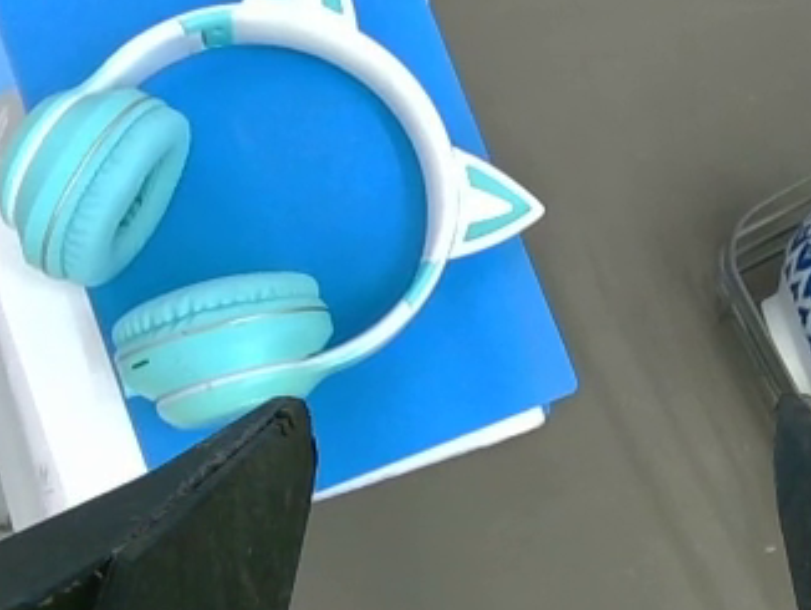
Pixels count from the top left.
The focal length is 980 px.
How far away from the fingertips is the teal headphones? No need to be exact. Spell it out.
Thirty centimetres.
